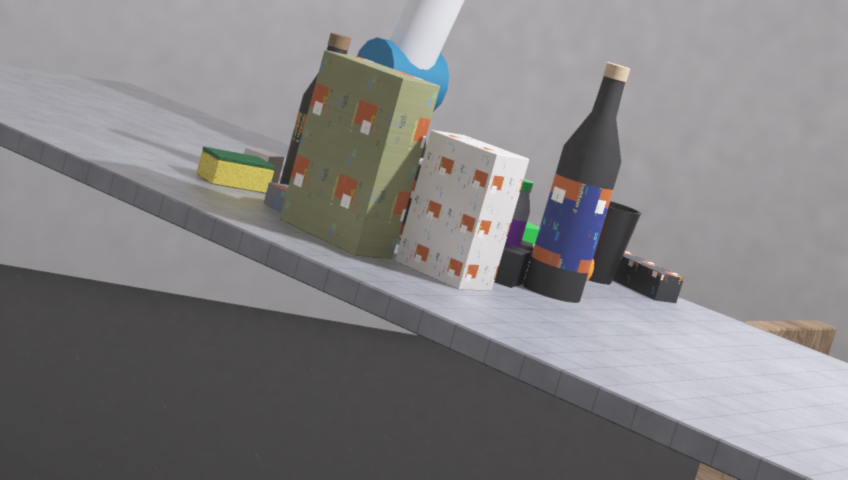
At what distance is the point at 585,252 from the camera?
214.1 centimetres

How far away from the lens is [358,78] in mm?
2080

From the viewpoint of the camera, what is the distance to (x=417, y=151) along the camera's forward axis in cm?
207.8

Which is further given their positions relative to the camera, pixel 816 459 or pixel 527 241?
pixel 527 241

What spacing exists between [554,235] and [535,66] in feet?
10.796

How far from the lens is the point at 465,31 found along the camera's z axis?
206.80 inches

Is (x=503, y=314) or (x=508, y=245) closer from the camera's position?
(x=503, y=314)

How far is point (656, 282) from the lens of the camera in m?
2.347

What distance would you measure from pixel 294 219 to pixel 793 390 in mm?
645

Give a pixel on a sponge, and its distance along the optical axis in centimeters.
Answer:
(235, 170), 229.3 centimeters

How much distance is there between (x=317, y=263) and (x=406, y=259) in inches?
6.40

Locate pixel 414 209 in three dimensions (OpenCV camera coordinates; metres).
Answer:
(-0.012, -0.037, 2.081)

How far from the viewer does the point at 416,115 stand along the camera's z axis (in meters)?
2.058

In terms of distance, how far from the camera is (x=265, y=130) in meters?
5.085

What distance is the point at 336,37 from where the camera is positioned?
7.688ft

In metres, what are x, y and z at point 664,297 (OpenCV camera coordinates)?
(0.332, 0.079, 2.355)

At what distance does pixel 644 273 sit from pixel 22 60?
283.5 cm

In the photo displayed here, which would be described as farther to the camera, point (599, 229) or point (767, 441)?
point (599, 229)
